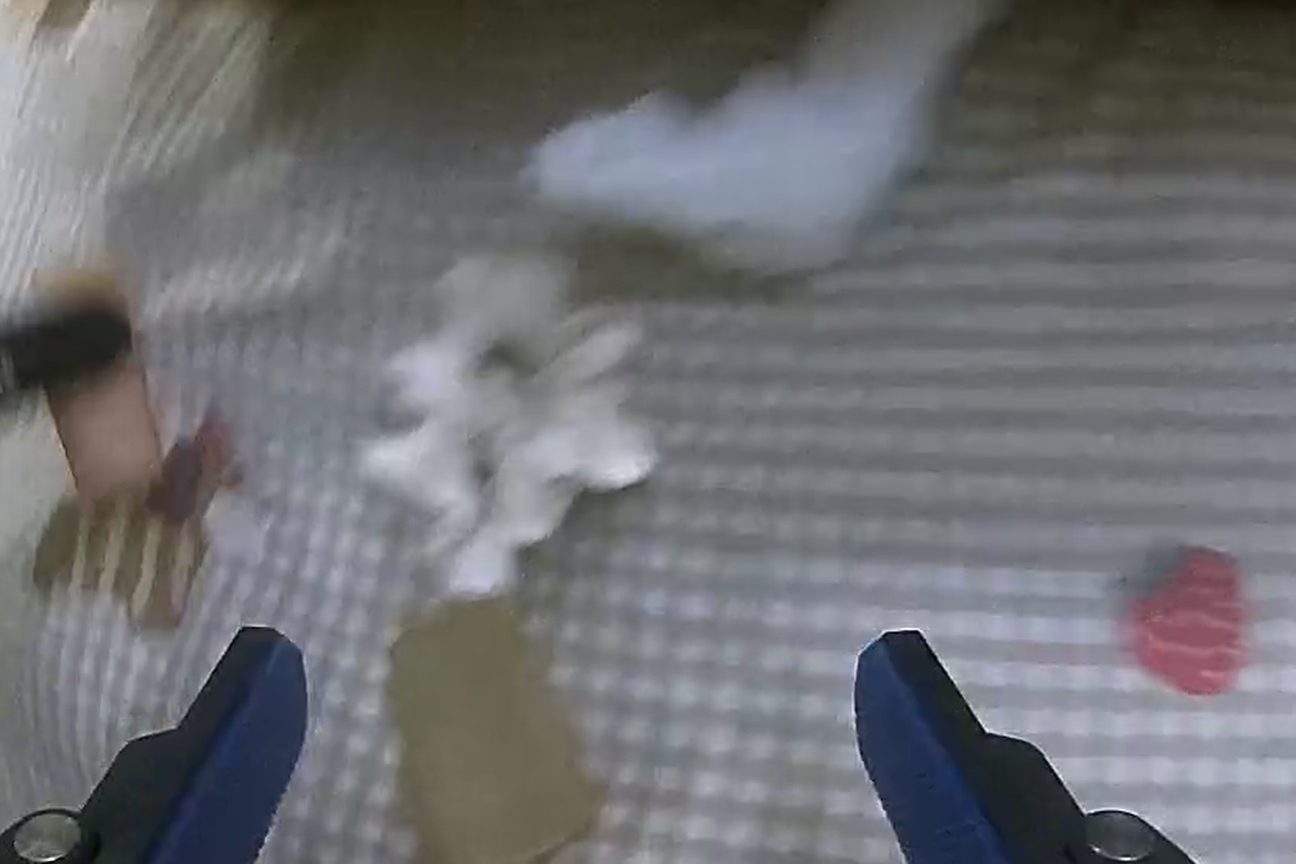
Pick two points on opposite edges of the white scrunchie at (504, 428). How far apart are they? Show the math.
Actual size ≈ 4.8 cm
Edge pixels: (395, 498), (618, 315)
Size in the image = √((618 − 395)² + (498 − 315)²) = 288 px
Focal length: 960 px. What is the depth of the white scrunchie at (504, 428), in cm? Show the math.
Depth = focal length × actual size ÷ size in the image = 960 × 4.8 ÷ 288 = 16.0 cm
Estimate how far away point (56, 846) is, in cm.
6.8
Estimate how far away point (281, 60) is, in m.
0.21
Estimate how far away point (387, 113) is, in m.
0.19
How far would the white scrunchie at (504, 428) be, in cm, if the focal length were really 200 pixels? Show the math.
Depth = focal length × actual size ÷ size in the image = 200 × 4.8 ÷ 288 = 3.3 cm
